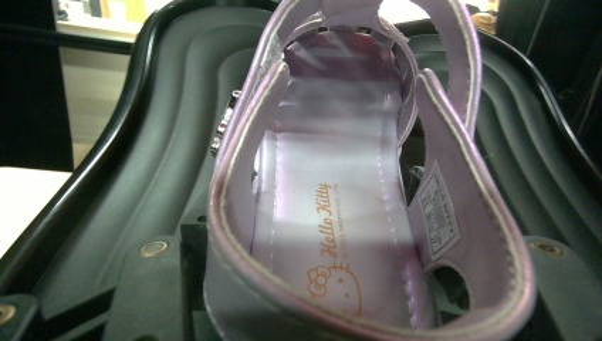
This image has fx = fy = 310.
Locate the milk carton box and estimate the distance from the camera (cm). I don't see a milk carton box.
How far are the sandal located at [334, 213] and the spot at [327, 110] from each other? 5.1 centimetres.
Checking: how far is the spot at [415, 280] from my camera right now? 8.3 centimetres.
